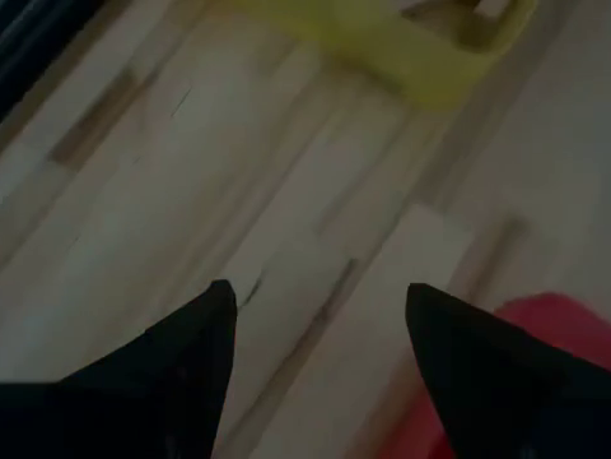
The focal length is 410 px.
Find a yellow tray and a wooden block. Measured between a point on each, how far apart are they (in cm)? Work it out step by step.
Yellow tray: at (435, 68), depth ≈ 22.0 cm
Wooden block: at (334, 394), depth ≈ 22.7 cm
Offset across the image ≈ 18.5 cm
Depth offset = 22.7 - 22.0 = 0.7 cm
Total distance = sqrt(offset across the image^2 + depth offset^2) = sqrt(18.5^2 + 0.7^2) = 18.5 cm
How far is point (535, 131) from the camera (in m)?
0.26
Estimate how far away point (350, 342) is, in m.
0.23
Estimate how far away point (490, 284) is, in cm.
23.7
